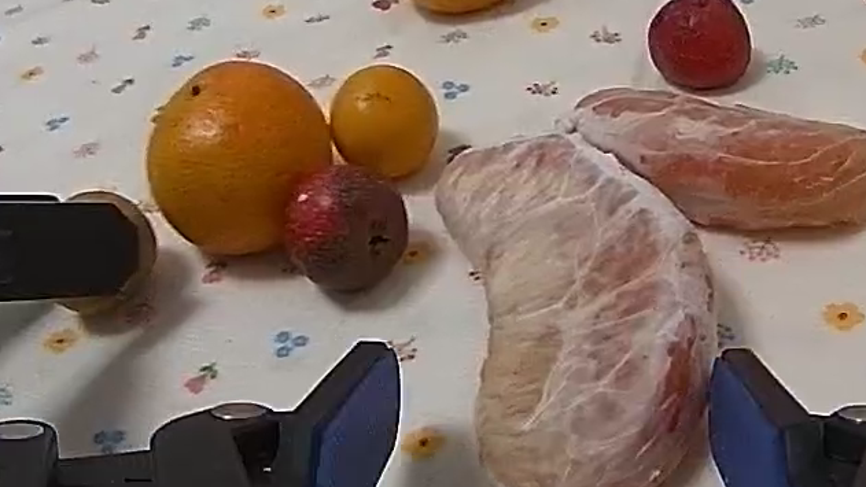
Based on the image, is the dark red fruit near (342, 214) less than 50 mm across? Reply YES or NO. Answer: YES
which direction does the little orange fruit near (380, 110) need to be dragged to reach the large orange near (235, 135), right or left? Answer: left
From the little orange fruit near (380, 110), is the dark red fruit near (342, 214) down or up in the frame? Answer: down
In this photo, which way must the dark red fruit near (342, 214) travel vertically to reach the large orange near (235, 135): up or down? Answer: up
